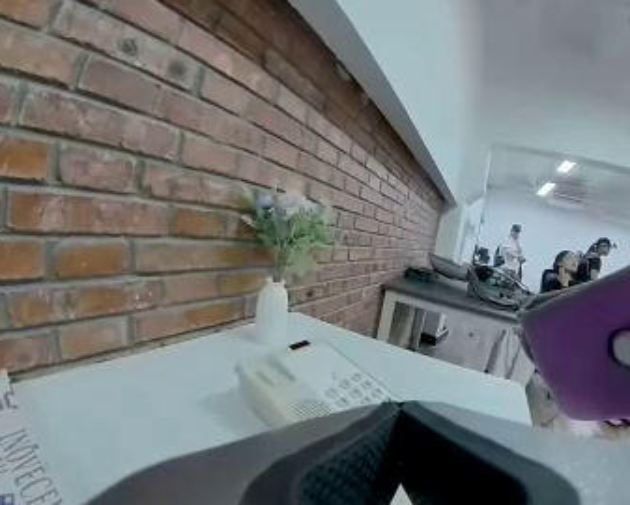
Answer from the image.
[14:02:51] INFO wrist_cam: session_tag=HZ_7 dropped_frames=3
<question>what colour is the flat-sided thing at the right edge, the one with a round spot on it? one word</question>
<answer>purple</answer>
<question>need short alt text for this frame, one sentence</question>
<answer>A desk phone and a vase of flowers on a table beside a brick wall, with people in the background.</answer>
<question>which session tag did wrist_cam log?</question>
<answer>The session tag logged was HZ_7.</answer>
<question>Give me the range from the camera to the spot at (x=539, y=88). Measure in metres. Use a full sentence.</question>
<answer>The z-distance from the camera to the spot at (x=539, y=88) is 1.85 m.</answer>
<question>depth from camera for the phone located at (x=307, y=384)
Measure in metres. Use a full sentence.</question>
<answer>Relative to the camera, the phone located at (x=307, y=384) sits at a depth of 0.34 m.</answer>
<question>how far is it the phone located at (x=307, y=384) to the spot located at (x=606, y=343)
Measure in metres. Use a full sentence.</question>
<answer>The direct distance between the phone located at (x=307, y=384) and the spot located at (x=606, y=343) works out to 0.32 m.</answer>
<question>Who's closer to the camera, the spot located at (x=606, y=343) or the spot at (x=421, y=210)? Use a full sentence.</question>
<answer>Between the spot located at (x=606, y=343) and the spot at (x=421, y=210), the lens is nearest to the spot located at (x=606, y=343).</answer>
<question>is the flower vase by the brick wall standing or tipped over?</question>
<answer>standing upright</answer>
